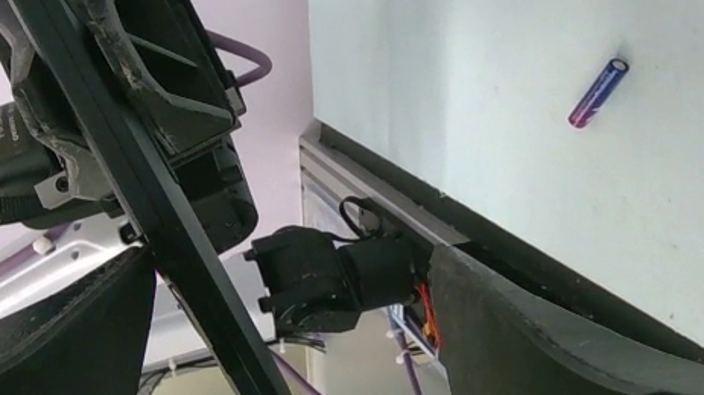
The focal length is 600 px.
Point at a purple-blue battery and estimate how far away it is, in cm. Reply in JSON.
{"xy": [616, 69], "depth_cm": 28.9}
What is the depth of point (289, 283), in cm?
48.4
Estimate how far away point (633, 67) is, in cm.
28.7
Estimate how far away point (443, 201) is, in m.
0.499
